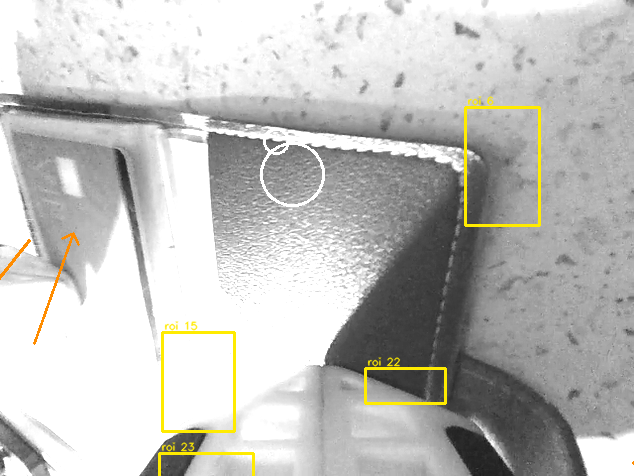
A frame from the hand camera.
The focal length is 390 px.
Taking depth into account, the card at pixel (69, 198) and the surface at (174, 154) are 0.044 m apart.
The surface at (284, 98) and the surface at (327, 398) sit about 0.059 m from each other.
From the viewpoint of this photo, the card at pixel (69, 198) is 0.113 m away.
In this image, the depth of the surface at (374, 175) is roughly 0.069 m.
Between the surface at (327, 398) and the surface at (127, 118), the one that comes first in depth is the surface at (327, 398).
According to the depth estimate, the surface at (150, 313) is 0.113 m from the camera.
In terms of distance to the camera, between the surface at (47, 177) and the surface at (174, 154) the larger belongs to the surface at (47, 177).
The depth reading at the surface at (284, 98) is 0.078 m.
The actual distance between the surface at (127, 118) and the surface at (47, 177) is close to 0.037 m.
